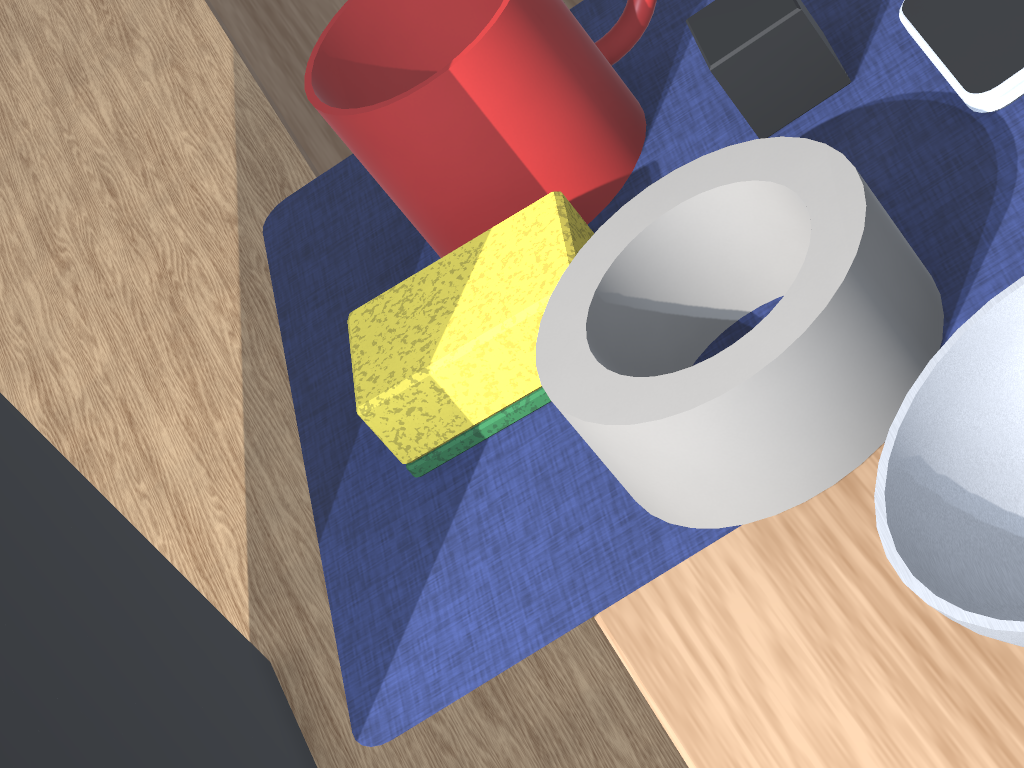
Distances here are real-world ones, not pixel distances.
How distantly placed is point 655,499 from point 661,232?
0.09 meters

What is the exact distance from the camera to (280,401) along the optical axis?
2.57 metres

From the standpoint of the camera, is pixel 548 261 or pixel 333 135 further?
pixel 333 135

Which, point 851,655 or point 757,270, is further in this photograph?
point 757,270

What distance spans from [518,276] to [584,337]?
0.235 ft

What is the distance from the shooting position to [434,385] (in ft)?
3.07

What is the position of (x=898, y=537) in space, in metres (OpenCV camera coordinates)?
(0.099, 0.039, 0.754)

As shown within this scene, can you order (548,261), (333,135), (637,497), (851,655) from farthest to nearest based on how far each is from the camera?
(333,135)
(548,261)
(637,497)
(851,655)

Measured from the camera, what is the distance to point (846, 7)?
1.00 meters

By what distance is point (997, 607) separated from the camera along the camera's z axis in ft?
2.46

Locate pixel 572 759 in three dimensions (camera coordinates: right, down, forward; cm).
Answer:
(4.2, 26.0, 204.5)

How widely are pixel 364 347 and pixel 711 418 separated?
175mm

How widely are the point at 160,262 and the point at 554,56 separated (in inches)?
75.06

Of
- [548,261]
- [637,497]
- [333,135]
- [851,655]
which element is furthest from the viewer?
[333,135]

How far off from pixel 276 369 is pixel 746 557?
1784 mm

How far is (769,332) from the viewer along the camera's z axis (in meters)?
0.82

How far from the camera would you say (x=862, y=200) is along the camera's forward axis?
841 mm

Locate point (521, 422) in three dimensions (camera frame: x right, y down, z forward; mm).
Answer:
(3, 12, 948)

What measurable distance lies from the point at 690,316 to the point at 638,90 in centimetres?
15.3

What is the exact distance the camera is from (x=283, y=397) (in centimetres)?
256.8

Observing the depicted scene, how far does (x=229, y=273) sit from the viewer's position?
2.77m

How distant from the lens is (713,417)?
823 mm

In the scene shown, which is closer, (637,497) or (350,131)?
(637,497)
